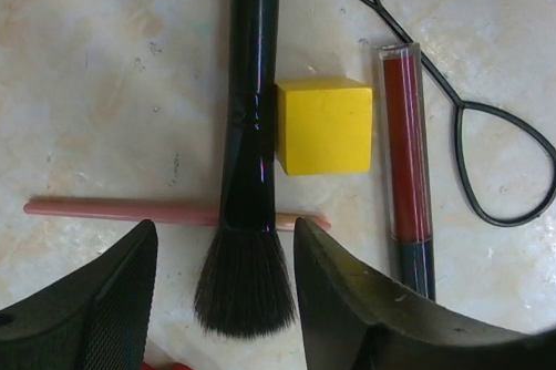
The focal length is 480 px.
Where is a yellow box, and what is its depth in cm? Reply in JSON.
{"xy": [326, 104], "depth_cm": 13.4}
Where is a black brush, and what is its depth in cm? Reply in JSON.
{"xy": [245, 307], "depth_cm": 15.9}
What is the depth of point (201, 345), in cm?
18.6
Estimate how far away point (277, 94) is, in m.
0.146
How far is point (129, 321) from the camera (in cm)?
10.4
